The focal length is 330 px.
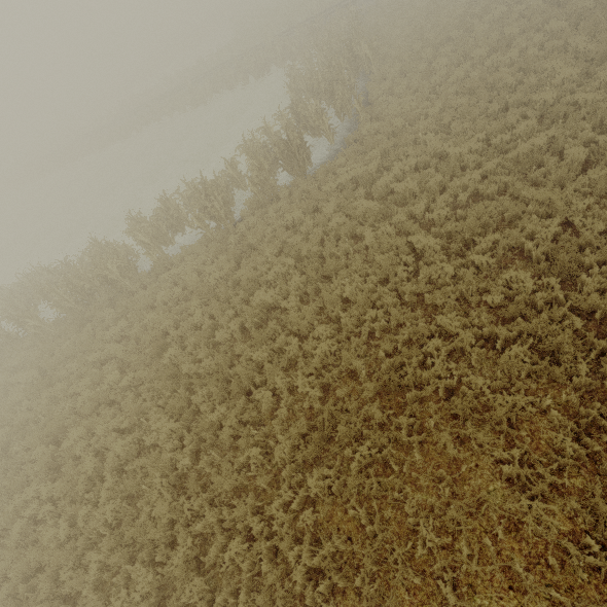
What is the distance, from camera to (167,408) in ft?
28.9

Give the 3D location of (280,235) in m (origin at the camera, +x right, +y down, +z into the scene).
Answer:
(-0.82, -2.44, 11.77)

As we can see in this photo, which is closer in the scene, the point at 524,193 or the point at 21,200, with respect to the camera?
the point at 524,193

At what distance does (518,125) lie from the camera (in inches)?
392

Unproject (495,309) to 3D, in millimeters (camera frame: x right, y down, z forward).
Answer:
(4301, 126, 7359)

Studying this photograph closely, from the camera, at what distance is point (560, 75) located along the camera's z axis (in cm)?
1027

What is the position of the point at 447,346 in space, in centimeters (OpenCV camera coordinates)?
(300, 89, 685)

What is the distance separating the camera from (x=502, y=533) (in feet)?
16.4

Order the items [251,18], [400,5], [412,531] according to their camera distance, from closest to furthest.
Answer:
[412,531], [400,5], [251,18]

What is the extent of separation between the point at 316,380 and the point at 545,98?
36.1ft

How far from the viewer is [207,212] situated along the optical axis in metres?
14.6

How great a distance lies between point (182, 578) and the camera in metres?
6.53

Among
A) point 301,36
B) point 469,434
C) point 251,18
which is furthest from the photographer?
point 251,18

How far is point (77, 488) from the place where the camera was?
875 centimetres

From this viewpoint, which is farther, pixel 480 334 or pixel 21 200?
pixel 21 200

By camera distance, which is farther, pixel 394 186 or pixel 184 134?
pixel 184 134

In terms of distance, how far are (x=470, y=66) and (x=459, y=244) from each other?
407 inches

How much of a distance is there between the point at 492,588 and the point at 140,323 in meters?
12.0

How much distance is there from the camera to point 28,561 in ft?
26.7

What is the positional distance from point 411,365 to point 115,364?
32.6 ft

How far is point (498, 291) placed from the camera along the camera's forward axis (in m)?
7.39
